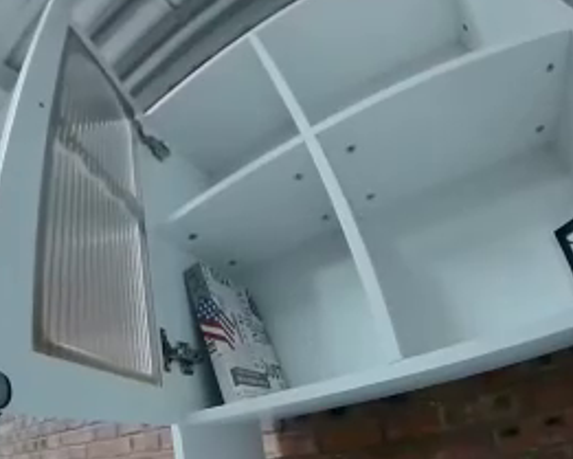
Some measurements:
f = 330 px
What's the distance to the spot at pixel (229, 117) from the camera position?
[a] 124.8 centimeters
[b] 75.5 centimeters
[b] 75.5 centimeters
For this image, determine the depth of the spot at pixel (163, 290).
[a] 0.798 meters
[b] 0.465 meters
[b] 0.465 meters
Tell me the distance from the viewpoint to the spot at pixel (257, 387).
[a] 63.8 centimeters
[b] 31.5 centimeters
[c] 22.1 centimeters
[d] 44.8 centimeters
[d] 44.8 centimeters
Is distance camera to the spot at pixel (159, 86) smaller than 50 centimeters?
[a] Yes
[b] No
[b] No
